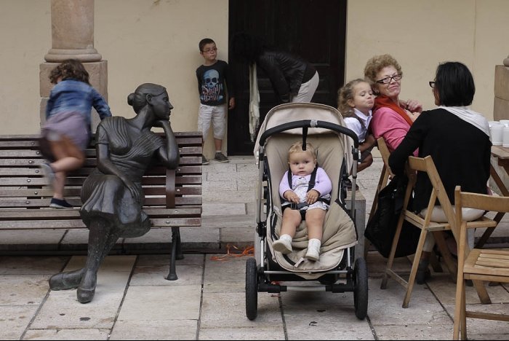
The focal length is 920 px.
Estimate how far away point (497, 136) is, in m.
7.19
